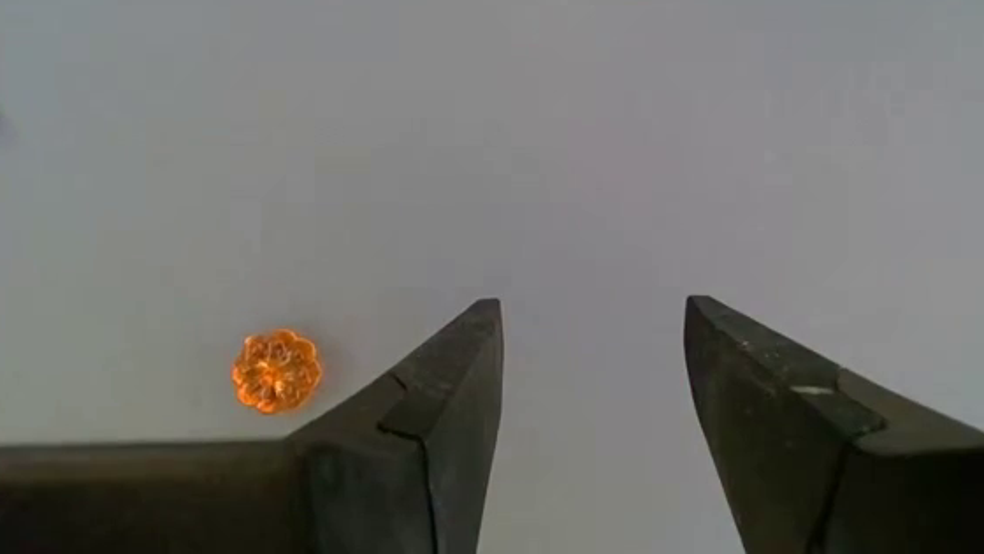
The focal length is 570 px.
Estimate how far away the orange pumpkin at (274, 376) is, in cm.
15.2
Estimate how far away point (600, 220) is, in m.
0.177
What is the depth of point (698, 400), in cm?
9.8
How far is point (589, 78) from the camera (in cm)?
17.6
